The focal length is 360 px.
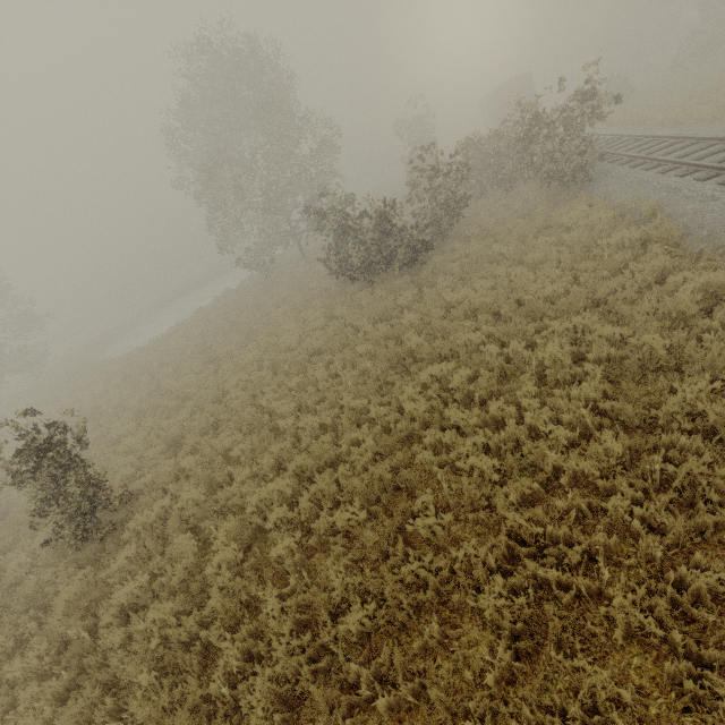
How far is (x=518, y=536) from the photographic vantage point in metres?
4.91

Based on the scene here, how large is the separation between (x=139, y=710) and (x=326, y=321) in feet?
40.5

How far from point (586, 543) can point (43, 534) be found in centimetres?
1235

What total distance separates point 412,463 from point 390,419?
1153 mm

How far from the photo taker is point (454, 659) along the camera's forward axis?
400 cm

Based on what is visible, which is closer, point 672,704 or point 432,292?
point 672,704

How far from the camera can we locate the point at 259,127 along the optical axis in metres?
21.4

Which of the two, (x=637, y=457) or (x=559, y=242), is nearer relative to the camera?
(x=637, y=457)

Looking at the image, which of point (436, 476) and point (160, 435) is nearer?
point (436, 476)

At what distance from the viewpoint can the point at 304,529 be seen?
655 centimetres

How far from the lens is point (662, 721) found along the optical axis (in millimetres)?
3125

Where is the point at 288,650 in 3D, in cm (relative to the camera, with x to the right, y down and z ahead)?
(-100, 389, 489)

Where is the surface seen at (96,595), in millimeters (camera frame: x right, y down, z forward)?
(-4832, 4234, 6594)

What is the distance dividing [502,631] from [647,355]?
487 cm

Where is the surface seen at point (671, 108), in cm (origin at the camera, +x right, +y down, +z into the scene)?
(1712, -1411, 2011)

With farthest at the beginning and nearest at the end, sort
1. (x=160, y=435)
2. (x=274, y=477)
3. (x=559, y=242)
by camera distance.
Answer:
(x=160, y=435) > (x=559, y=242) > (x=274, y=477)

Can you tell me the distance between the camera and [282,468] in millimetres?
8359

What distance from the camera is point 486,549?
181 inches

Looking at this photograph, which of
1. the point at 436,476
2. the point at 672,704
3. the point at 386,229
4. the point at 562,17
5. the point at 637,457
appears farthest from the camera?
the point at 562,17
